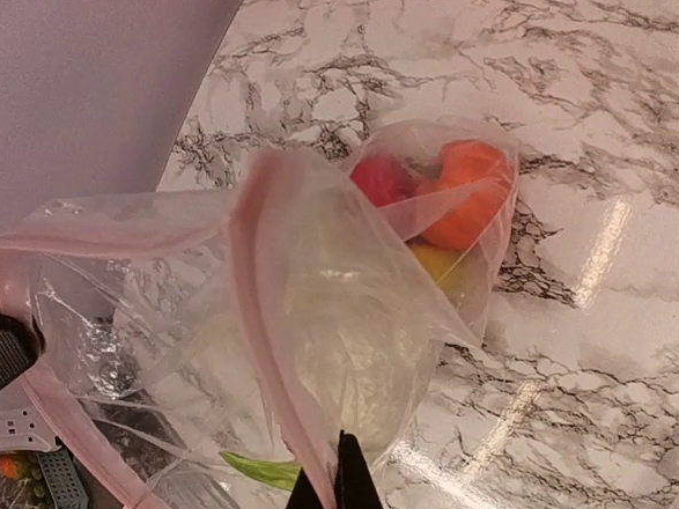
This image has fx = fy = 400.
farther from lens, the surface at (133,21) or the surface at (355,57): the surface at (133,21)
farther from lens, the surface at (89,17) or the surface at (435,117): the surface at (89,17)
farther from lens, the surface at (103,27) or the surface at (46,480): the surface at (46,480)
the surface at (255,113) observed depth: 18.0 inches
